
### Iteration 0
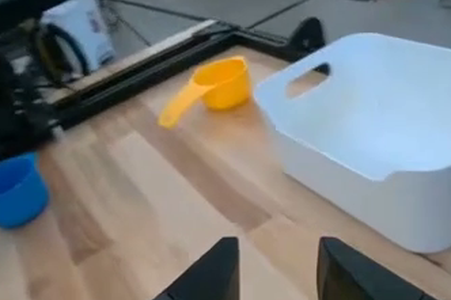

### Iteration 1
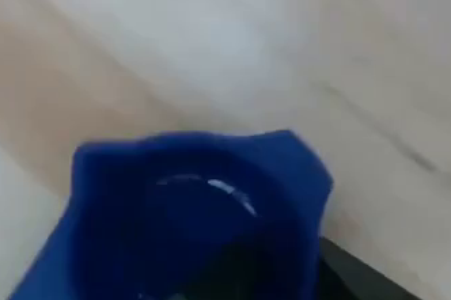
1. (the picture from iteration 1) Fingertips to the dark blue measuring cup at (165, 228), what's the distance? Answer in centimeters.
Approx. 3.1 centimeters.
